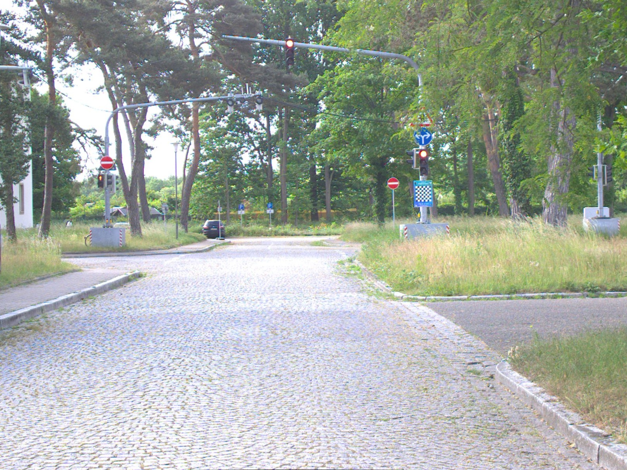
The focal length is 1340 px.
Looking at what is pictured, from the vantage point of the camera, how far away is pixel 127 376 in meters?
12.8

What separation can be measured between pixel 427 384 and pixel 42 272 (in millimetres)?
20016

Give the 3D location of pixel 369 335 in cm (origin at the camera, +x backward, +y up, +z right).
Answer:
(-1697, -127, 71)

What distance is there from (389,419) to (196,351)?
205 inches

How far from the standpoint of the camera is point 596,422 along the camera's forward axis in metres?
9.47

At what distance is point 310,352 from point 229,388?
10.9 ft

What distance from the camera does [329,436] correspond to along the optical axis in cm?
936

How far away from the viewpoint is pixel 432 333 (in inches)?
698

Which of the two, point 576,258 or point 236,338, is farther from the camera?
point 576,258

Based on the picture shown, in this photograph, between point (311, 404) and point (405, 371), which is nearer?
point (311, 404)

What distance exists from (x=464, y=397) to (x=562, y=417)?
1.53 meters

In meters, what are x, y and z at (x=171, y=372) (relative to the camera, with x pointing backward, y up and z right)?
(-12.96, -1.32, -1.38)

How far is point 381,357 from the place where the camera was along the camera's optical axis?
567 inches

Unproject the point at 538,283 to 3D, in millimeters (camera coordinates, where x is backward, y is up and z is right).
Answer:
(-24290, -869, 4058)

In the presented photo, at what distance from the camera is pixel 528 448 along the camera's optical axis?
30.3ft

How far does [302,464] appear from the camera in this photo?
821 centimetres

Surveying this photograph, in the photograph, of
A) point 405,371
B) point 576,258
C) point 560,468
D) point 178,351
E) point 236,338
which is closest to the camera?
point 560,468

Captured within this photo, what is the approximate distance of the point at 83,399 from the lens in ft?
36.8

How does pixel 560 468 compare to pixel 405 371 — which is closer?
pixel 560 468

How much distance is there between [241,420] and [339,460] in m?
1.79

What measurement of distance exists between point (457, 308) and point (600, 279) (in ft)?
12.4

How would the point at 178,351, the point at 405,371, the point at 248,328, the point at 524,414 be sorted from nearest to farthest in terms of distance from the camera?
1. the point at 524,414
2. the point at 405,371
3. the point at 178,351
4. the point at 248,328

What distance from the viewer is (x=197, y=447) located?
29.0 ft
